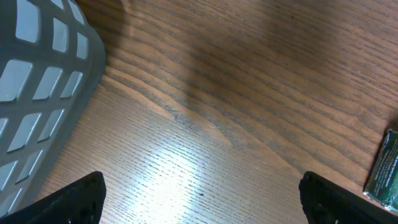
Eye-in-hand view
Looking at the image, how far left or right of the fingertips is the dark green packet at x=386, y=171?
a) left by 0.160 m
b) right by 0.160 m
b)

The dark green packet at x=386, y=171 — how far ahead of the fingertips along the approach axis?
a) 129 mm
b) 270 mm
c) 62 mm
c)

